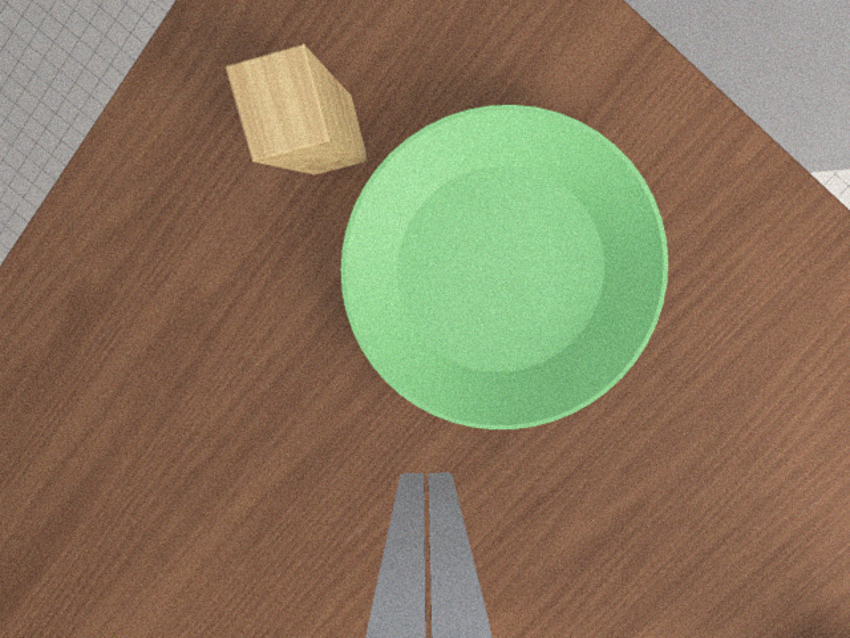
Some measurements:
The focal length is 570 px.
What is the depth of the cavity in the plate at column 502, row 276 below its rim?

Roughly 2.0 centimetres

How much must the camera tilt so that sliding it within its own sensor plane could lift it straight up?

Roughly 78°

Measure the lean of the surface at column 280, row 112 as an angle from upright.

Roughly 90°

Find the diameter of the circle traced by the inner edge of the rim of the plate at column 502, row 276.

Roughly 21.0 centimetres

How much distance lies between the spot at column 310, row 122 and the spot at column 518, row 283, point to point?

Roughly 19.2 centimetres

